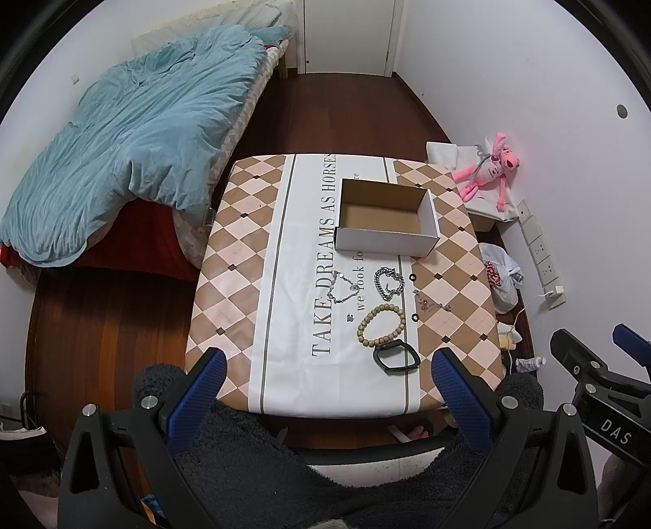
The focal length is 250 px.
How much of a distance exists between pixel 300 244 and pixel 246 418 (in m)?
0.314

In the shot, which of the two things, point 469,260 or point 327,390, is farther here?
point 469,260

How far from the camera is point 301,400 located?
34.2cm

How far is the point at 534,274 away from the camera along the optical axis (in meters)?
0.721

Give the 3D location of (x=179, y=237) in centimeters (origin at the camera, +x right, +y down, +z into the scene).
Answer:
(-36.7, -9.7, 53.9)

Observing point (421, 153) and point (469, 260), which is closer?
point (469, 260)

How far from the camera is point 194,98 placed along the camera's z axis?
530 mm

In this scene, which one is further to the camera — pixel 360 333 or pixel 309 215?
pixel 309 215

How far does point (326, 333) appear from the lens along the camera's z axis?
0.387 m

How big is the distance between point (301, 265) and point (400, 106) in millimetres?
1814

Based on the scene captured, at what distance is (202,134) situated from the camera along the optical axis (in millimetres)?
469

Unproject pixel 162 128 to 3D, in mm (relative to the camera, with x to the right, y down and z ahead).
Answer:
(-380, -342, 408)

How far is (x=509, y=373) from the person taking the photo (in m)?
0.714

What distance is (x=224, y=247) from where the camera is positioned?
45.2 centimetres

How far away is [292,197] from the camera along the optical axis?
1.665 ft

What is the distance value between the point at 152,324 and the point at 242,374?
728mm

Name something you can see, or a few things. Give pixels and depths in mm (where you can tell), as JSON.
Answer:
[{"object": "black band", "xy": [396, 356]}, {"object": "empty white cardboard box", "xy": [387, 222], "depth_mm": 481}, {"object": "wooden bead bracelet", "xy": [381, 326]}, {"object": "thin silver necklace", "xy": [343, 288]}, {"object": "teal duvet", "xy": [134, 134], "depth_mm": 383}, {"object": "small silver chain", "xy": [426, 304]}]

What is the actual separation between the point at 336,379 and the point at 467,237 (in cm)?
39.4
